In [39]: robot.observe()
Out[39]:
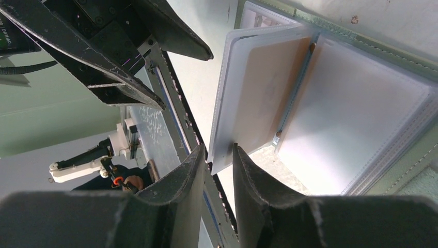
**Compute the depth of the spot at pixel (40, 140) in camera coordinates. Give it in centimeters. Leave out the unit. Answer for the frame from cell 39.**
173

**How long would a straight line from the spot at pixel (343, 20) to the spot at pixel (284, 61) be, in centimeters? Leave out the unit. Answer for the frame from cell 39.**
4

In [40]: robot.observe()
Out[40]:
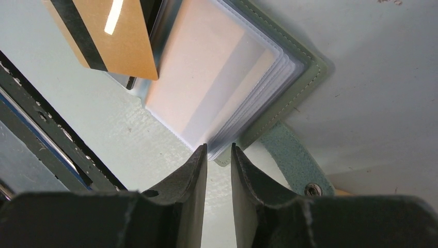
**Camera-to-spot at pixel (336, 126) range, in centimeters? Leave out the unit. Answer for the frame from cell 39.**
13

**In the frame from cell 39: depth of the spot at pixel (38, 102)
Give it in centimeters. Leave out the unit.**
139

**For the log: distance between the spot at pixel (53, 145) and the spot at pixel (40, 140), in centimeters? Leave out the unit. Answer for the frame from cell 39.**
12

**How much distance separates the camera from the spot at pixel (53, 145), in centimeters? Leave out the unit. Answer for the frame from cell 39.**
184

